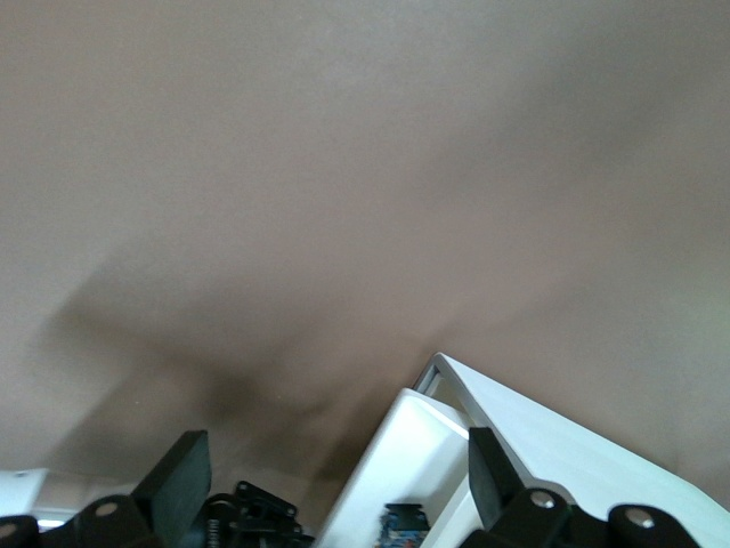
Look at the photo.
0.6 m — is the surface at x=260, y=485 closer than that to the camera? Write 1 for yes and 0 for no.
1
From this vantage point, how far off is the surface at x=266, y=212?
0.382 m
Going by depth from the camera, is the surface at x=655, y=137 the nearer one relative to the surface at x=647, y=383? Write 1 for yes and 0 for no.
1
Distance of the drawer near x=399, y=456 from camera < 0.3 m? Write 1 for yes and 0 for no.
0
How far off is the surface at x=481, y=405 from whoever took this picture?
0.326 m
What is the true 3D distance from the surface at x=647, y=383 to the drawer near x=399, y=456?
0.295 m
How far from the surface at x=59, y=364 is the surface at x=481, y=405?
0.366 m
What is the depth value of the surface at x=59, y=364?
0.391 m
